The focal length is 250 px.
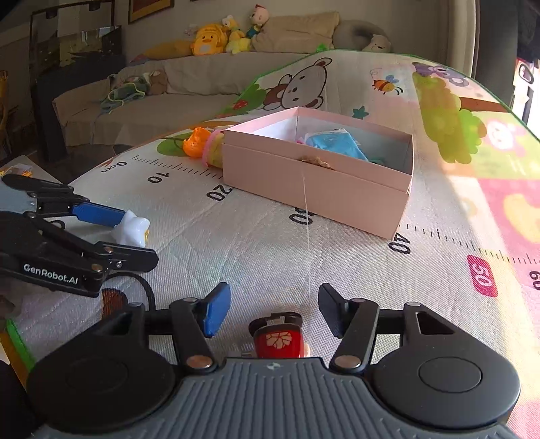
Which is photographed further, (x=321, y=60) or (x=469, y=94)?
(x=321, y=60)

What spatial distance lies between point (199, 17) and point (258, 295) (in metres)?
2.07

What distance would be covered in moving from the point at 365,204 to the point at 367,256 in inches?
1.86

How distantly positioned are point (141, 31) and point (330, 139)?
2.51 meters

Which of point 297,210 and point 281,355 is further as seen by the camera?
point 297,210

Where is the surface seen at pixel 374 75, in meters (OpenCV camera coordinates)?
(0.266, -0.398, 0.531)

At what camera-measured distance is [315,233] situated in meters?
0.23

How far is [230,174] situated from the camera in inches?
11.08

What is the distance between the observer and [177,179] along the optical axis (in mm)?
307

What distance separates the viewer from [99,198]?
0.857ft

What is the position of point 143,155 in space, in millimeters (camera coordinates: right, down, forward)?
(-218, -121, 373)

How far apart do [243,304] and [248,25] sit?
1.75m

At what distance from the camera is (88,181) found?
29.7 cm

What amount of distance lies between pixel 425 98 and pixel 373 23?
998mm

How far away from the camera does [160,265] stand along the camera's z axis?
189mm

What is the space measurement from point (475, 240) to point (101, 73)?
8.970 feet

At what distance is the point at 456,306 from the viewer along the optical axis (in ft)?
0.53

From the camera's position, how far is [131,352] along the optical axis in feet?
0.18

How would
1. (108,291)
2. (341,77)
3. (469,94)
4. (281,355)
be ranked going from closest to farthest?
(281,355)
(108,291)
(469,94)
(341,77)

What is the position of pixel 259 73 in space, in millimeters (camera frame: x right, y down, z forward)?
(-78, -861, 1214)

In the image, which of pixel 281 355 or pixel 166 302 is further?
pixel 166 302

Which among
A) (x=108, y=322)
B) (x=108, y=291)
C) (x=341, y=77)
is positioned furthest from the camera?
(x=341, y=77)

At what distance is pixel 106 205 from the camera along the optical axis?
0.823 feet
